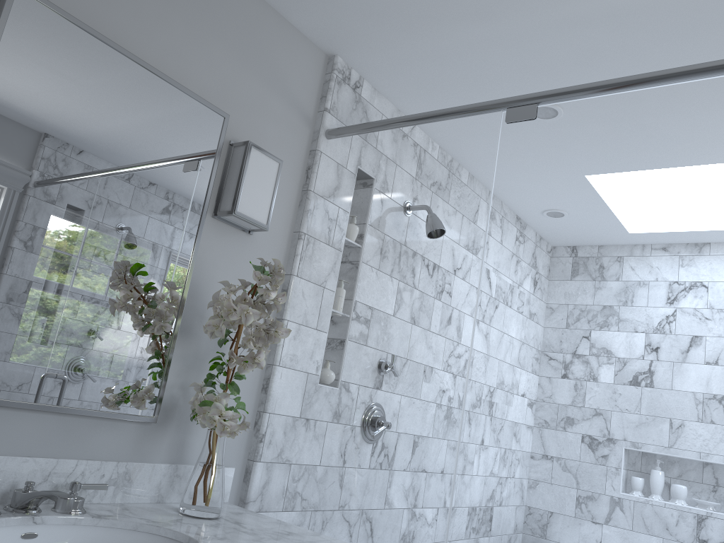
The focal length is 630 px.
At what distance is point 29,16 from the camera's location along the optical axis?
59.7 inches

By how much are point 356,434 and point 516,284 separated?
2.44 meters

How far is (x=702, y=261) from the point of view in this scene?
5986mm

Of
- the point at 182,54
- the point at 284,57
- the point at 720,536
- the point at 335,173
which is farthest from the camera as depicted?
the point at 335,173

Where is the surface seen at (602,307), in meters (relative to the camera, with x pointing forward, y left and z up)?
(6.18, -2.37, -0.36)

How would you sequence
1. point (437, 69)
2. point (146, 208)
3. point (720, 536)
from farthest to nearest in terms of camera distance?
point (720, 536), point (437, 69), point (146, 208)

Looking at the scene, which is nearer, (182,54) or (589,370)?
(182,54)

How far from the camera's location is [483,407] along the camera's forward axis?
5.45 m

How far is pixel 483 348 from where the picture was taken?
5743mm

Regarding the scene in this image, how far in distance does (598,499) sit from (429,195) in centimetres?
316

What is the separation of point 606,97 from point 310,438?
4.02 m

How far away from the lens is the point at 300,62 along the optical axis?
2.32 m

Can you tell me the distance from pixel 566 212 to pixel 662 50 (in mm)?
4471

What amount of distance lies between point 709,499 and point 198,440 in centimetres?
451

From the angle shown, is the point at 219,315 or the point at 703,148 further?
the point at 703,148

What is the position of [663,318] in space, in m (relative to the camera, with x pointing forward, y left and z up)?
(5.83, -2.81, -0.44)

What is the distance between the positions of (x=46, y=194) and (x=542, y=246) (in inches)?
231

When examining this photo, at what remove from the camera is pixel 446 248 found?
6105 mm

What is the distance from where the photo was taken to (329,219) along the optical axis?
6.11 m

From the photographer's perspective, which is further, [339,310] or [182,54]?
[339,310]

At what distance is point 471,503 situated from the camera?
4970 mm

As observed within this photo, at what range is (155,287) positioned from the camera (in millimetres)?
1799

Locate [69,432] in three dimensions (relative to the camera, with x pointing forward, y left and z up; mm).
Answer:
(1623, 757, -416)
